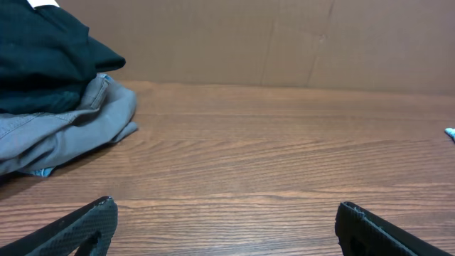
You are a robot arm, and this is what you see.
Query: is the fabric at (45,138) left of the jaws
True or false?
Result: true
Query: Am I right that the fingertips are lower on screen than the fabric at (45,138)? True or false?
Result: True.
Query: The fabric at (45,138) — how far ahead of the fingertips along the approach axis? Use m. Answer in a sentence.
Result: Along the tool axis, the fabric at (45,138) sits beyond the tool tip by 0.171 metres.
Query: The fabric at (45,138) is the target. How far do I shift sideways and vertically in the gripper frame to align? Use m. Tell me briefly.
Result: Shift 0.221 metres to the left and 0.059 metres down.
